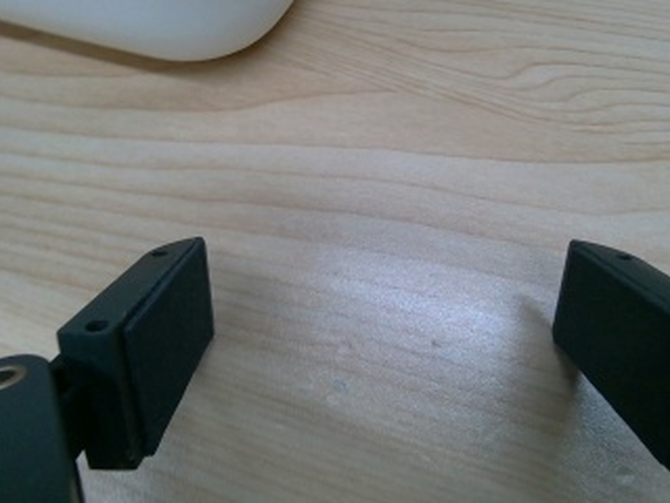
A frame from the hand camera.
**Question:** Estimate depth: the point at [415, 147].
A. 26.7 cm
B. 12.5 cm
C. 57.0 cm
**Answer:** B

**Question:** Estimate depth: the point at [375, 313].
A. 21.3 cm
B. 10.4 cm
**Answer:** B

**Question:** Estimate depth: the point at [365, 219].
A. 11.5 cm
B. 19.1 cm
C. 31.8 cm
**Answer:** A

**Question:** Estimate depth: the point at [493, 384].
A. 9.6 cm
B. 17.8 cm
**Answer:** A

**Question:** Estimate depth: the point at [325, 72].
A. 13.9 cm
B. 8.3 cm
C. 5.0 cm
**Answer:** A

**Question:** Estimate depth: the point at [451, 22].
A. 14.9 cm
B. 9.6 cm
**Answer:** A

